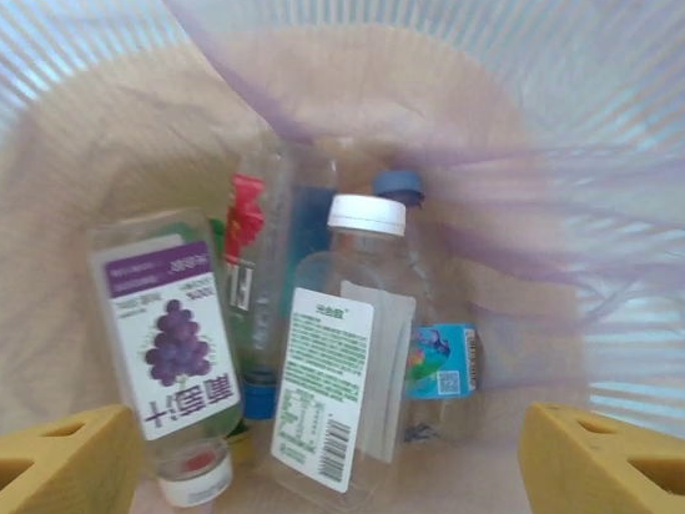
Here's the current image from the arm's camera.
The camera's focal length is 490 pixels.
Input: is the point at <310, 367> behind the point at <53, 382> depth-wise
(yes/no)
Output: yes
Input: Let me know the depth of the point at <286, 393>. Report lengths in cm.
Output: The depth of the point at <286, 393> is 26.8cm.
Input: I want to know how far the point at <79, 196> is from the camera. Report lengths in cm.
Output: Seen from the camera, the point at <79, 196> lies at a depth of 24.0cm.
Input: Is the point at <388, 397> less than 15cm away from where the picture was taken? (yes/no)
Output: no
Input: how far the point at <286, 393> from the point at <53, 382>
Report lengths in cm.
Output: The real-world distance between the point at <286, 393> and the point at <53, 382> is approximately 11.4cm.
